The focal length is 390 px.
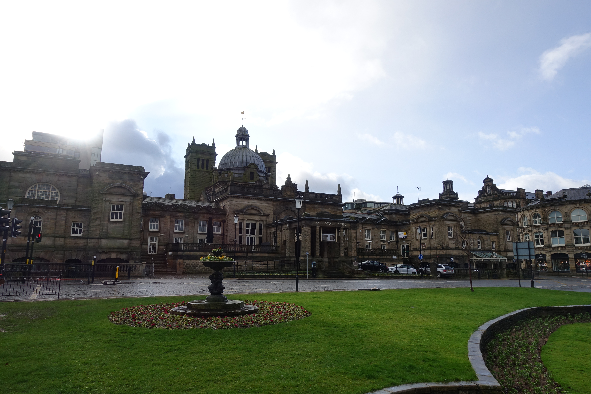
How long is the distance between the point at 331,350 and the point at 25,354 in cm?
670

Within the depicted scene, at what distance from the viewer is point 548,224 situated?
65438 millimetres

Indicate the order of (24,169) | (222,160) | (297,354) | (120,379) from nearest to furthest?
1. (120,379)
2. (297,354)
3. (24,169)
4. (222,160)

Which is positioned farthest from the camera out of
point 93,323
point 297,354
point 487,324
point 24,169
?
point 24,169

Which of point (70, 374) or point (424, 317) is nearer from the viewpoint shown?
point (70, 374)

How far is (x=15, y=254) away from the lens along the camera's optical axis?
37750 millimetres

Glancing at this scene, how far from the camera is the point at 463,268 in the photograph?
4669 cm

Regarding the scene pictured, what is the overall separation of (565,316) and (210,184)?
6157 centimetres

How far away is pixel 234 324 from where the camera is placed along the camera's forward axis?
11.3 meters

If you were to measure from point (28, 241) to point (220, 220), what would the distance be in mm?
26492

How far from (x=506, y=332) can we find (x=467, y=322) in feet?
7.79

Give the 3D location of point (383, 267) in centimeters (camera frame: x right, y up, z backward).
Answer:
(1063, -858, -4778)

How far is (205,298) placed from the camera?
1457cm

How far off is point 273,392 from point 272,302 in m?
8.63

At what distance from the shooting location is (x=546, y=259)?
65438 mm

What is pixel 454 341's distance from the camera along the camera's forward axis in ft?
34.9

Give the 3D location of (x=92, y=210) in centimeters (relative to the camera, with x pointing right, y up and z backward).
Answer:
(-2093, -141, -4078)

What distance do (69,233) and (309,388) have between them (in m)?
41.0

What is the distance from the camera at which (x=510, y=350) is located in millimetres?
12469

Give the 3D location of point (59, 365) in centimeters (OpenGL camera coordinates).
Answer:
(-471, -336, -788)

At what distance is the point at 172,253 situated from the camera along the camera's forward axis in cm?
4275

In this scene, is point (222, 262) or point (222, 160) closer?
point (222, 262)
